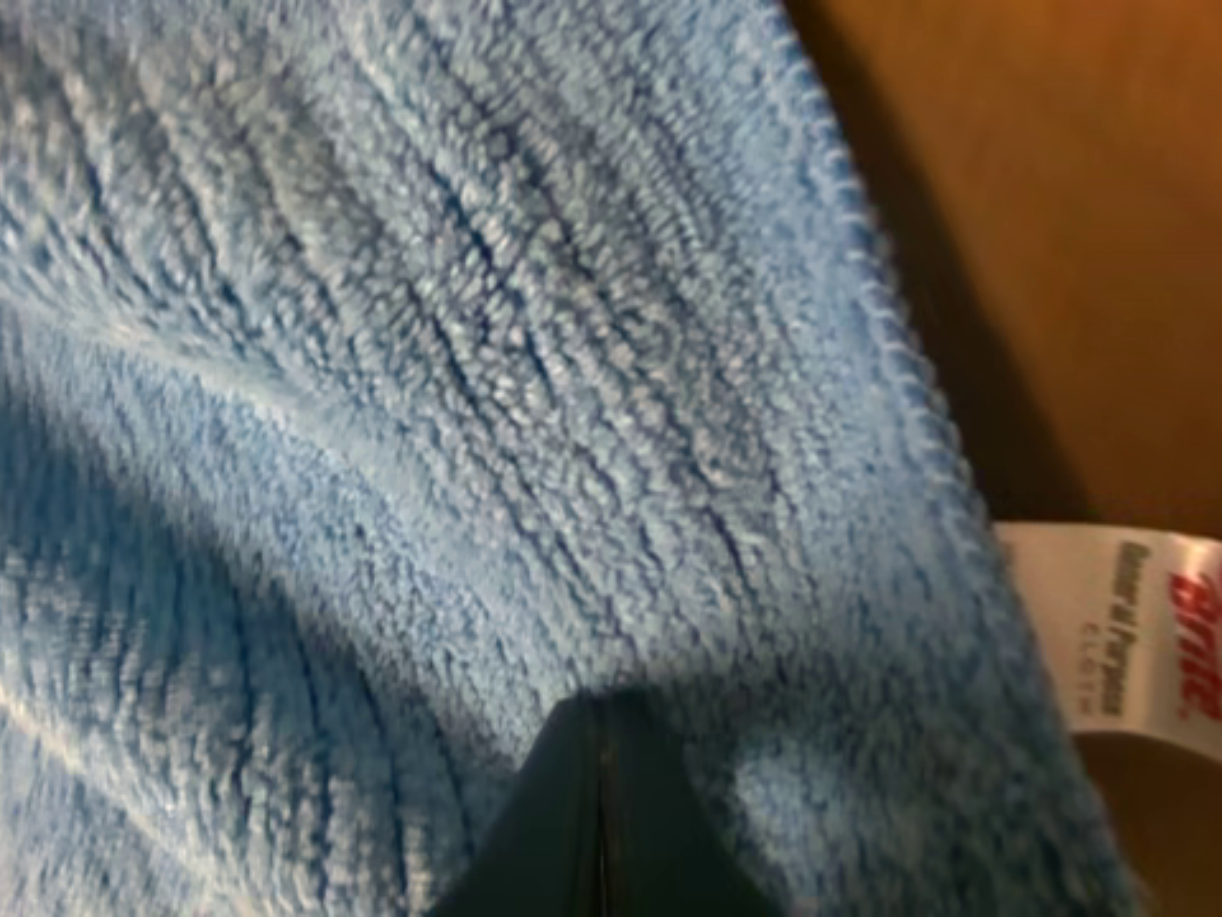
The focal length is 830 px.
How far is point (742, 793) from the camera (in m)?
0.090
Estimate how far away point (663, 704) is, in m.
0.090
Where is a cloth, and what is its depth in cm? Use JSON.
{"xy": [362, 408], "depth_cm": 9.4}
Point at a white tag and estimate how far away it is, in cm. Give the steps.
Position in the image: (1205, 635)
Edges: (1150, 735), (1200, 537)
Apparent span = sqrt((1200 - 1150)^2 + (735 - 537)^2) = 204 px
Physical span: about 2.0 cm
Distance = focal length * physical span / apparent span = 830 * 2.0 / 204 = 8.1 cm
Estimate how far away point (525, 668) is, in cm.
9.4
